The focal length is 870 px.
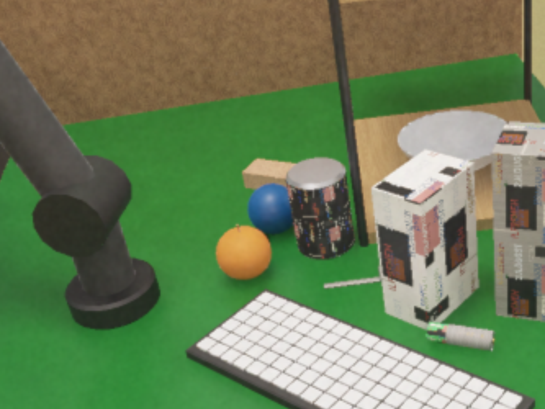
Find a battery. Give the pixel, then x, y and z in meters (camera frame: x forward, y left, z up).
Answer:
[460, 336], at (0.889, -0.197, -0.138)

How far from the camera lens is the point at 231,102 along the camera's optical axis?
1560 millimetres

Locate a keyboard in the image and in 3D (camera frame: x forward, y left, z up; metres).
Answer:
(367, 388), at (0.847, -0.094, -0.183)

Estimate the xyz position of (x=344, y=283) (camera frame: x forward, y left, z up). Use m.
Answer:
(1.027, -0.086, -0.095)

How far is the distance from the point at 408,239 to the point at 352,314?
13.9 centimetres

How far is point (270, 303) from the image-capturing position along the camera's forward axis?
99.7 cm

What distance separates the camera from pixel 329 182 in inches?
40.60

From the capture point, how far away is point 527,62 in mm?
1316

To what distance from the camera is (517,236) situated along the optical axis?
0.869m

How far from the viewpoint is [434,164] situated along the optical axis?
0.911 m

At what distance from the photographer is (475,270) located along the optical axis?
0.966 m

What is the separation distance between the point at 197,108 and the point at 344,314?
68.0 cm

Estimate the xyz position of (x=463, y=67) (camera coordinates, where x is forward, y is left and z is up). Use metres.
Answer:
(1.538, -0.342, 0.245)

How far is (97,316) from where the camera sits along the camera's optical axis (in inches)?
40.23
